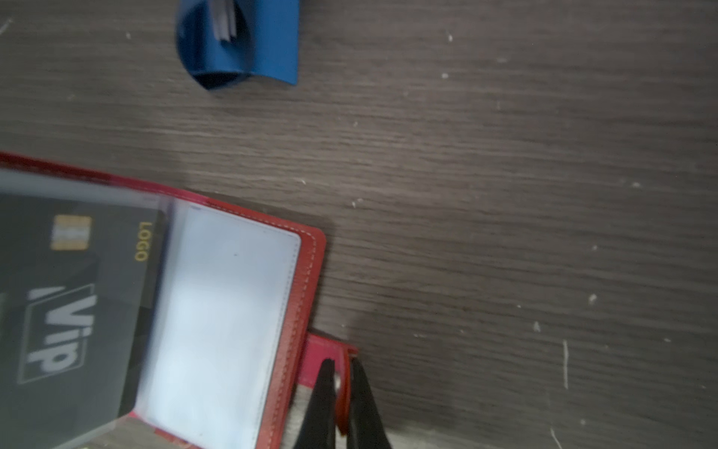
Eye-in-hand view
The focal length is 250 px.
measured depth of the surface at (343, 134) (cm) ... 10.7
spatial distance the surface at (148, 135) to the surface at (482, 402) (cm) ... 18.3
the surface at (515, 293)-to-surface at (148, 135) depth gap (cm) ... 2.5
measured depth of the surface at (221, 85) (cm) ... 11.3
the surface at (550, 193) depth (cm) ... 9.5
est. distance the surface at (221, 85) to the surface at (515, 293) (cm) ... 14.8
camera range to the surface at (482, 402) (cm) ... 9.8
measured depth of the surface at (579, 106) (cm) ... 9.3
